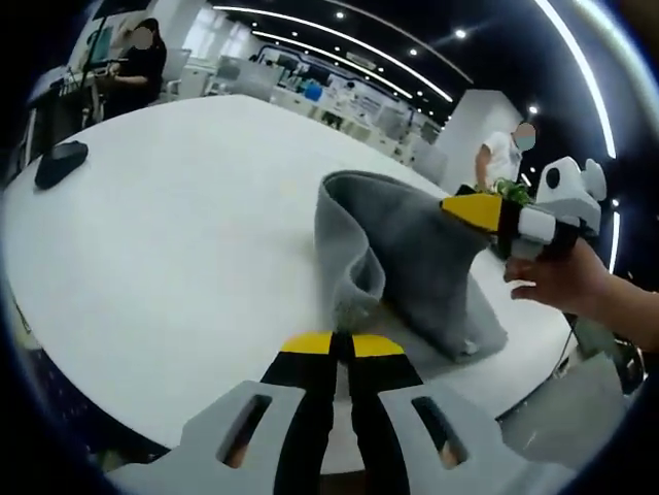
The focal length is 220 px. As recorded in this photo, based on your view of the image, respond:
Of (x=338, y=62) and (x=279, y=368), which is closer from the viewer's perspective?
(x=279, y=368)

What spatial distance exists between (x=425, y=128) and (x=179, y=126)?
6085 millimetres

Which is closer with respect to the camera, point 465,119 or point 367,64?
point 465,119

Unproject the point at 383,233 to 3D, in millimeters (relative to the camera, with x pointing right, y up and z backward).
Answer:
(39, 5, -187)

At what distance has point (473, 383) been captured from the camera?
0.162 meters

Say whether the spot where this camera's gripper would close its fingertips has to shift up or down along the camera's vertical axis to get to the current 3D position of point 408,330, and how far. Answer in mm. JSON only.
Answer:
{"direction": "down", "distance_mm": 39}

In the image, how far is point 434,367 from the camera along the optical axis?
0.554ft

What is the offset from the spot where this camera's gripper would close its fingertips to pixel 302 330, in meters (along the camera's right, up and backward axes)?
(-0.023, -0.014, -0.020)

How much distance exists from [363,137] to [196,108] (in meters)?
2.613

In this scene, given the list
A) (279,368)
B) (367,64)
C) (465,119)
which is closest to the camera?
(279,368)

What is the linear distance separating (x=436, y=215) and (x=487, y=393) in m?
0.212

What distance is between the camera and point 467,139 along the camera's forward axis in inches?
111.38

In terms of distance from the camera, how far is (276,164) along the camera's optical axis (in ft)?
1.121

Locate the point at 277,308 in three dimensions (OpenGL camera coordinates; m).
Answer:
(-0.044, -0.050, -0.149)

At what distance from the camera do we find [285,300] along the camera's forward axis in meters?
0.158

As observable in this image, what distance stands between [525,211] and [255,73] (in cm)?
251.8

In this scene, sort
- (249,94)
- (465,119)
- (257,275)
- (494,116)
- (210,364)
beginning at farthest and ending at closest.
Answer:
1. (465,119)
2. (494,116)
3. (249,94)
4. (257,275)
5. (210,364)

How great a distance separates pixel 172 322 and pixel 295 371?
0.300 feet

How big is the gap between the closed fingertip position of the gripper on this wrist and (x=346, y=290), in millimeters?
28

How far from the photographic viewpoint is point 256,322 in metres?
0.133

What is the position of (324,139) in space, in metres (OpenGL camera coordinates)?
(-0.045, 0.334, -0.684)

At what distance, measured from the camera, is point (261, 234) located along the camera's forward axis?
20.1 centimetres

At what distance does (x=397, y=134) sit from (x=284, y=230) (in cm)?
354.4

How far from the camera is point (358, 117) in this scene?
299.9 cm

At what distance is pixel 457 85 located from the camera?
3.319 m

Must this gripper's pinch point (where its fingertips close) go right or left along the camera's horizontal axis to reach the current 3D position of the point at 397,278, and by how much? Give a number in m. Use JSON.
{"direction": "right", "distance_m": 0.057}

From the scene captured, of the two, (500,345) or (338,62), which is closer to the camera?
(500,345)
